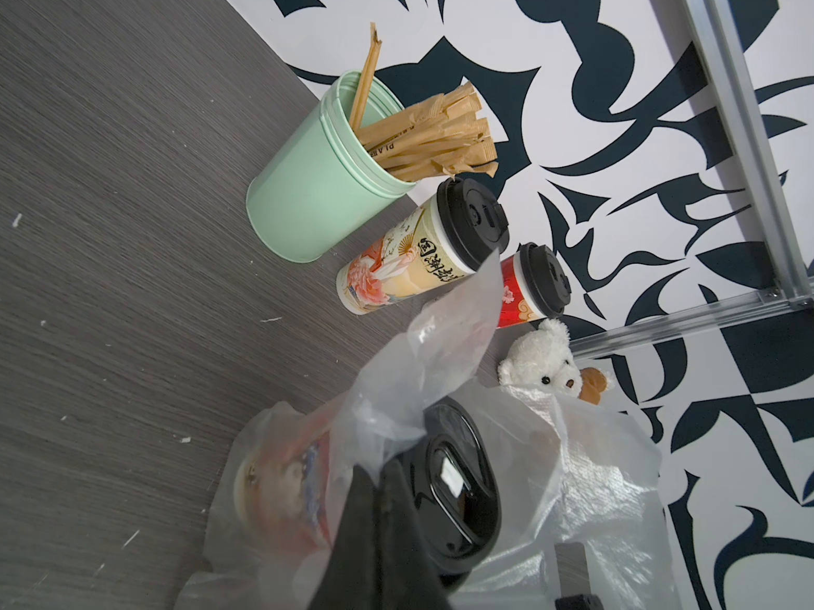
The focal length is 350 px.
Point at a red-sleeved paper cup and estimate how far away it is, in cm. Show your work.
Location: (537, 285)
Opposite edges: (522, 246), (536, 319)
Span in the image = sqrt((536 - 522)^2 + (319 - 246)^2) = 74 px
Physical span ≈ 8.0 cm
Distance from the camera = focal length * physical span / span in the image = 350 * 8.0 / 74 = 37.8 cm
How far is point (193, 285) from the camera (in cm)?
29.1
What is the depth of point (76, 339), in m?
0.226
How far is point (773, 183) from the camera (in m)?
0.489
